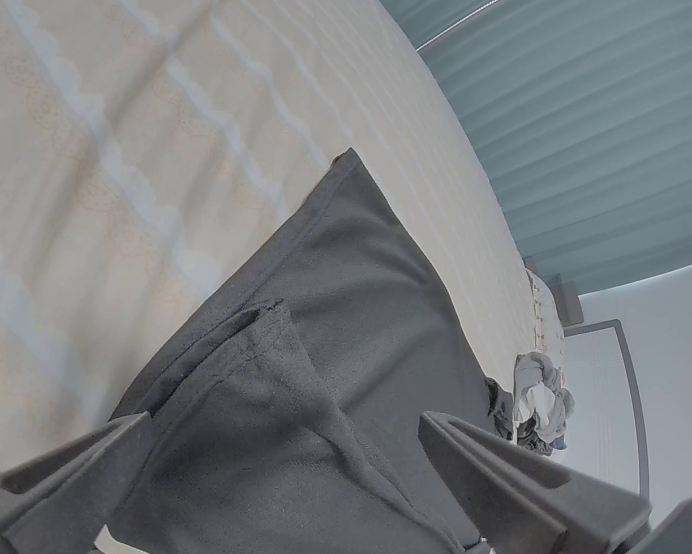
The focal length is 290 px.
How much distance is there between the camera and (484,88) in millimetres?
1276

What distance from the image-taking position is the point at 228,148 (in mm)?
164

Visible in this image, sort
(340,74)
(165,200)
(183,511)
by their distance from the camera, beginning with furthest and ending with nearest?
(340,74)
(165,200)
(183,511)

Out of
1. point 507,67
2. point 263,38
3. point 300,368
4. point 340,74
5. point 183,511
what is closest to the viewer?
point 183,511

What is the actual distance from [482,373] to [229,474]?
430 mm

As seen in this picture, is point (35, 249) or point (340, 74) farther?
point (340, 74)

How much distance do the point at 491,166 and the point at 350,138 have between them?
1525 millimetres

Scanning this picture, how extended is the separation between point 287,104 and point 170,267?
0.179m

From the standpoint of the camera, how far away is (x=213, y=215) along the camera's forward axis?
147 mm

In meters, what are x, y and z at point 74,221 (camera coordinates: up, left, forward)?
(0.024, 0.112, 0.088)

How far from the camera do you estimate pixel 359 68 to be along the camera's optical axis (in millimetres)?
392

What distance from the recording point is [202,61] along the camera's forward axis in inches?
6.36

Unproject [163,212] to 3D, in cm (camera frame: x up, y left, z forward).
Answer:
(3.2, 8.8, 12.3)

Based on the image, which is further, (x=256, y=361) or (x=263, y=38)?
(x=263, y=38)

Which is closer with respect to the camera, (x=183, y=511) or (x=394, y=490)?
(x=183, y=511)

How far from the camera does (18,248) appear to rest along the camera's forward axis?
2.66 inches

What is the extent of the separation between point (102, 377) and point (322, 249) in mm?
152

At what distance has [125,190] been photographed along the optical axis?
109 millimetres

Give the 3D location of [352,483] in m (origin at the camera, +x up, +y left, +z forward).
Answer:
(-0.133, -0.009, 0.168)

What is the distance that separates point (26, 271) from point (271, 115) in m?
0.194

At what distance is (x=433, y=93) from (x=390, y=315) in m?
0.935

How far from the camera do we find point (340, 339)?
7.55 inches

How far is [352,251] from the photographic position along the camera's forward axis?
22.6 centimetres
